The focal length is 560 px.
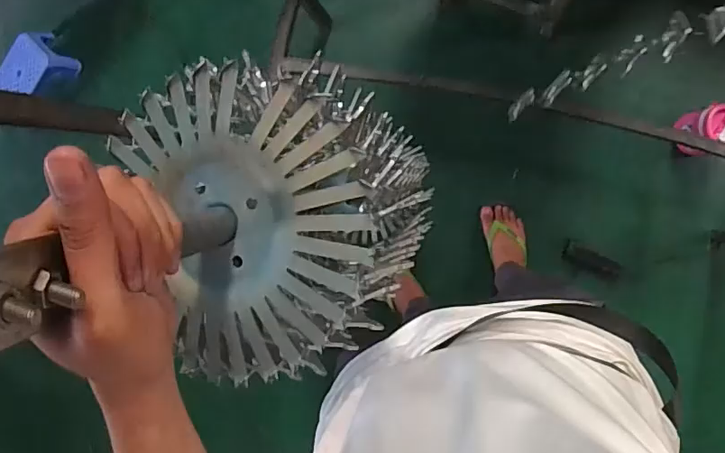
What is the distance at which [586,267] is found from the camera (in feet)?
4.567

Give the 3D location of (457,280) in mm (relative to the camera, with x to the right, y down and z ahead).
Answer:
(243, 139, 1409)

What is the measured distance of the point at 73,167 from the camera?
0.171m

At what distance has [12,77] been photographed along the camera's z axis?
4.701ft

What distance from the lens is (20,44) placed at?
1456 mm

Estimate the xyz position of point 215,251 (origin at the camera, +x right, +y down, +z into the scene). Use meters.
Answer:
(-0.098, 0.014, 0.360)

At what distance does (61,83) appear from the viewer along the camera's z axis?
1.495 meters

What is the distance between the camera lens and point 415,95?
1357 mm

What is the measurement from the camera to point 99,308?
0.601ft

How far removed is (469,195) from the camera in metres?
1.391

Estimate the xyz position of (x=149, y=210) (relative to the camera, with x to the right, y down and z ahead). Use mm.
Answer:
(-91, -9, 224)

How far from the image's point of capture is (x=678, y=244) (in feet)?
4.533
